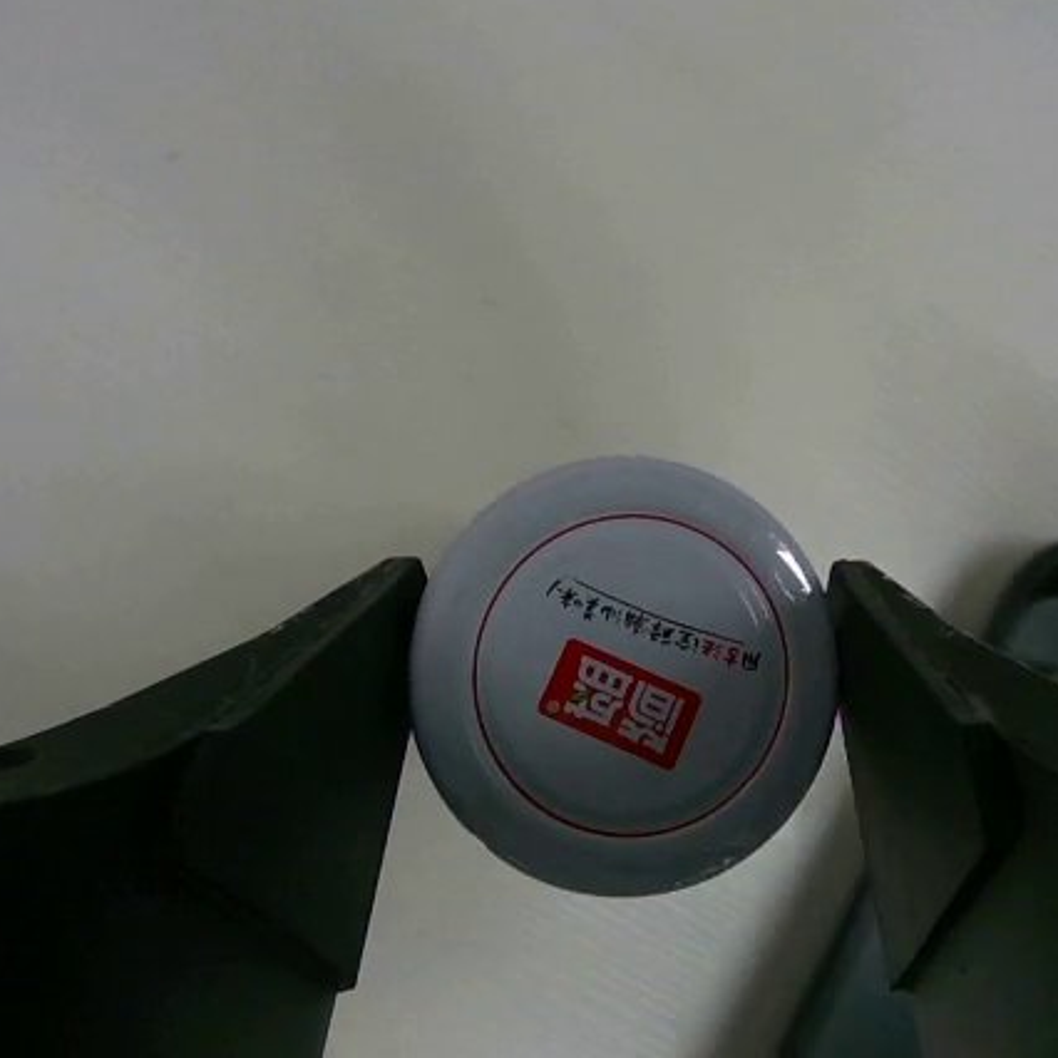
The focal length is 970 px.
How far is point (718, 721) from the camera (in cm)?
12.7
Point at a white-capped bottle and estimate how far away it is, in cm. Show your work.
Location: (627, 671)
Endpoints: (623, 458), (623, 892)
Size in pixels = 892 − 458 = 434 px
True size ≈ 5.7 cm
Distance from the camera = focal length × true size / size in pixels = 970 × 5.7 / 434 = 12.7 cm
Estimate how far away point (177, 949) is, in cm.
7.3
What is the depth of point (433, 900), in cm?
24.9
